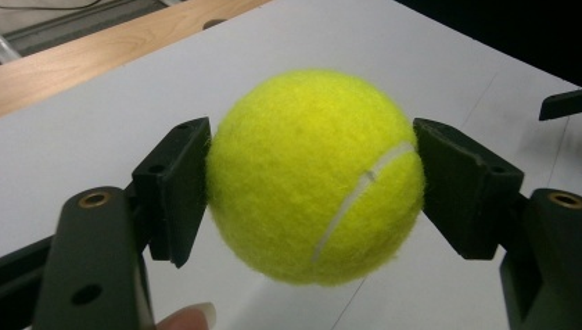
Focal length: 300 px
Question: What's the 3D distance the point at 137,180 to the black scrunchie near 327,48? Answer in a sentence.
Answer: I don't see the black scrunchie anywhere in the frame.

Question: Give a pixel on a ball, and its distance along the optical axis in inches.
Answer: 313,174, 3.1 inches

Question: What's the camera's distance to the point at 521,99? Tell me briefly.
Answer: 14.6 inches.

Question: What's the z-distance of the point at 367,258 from the camera? Tell me briefly.
Answer: 3.4 inches from the camera.

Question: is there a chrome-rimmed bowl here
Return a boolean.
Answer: false

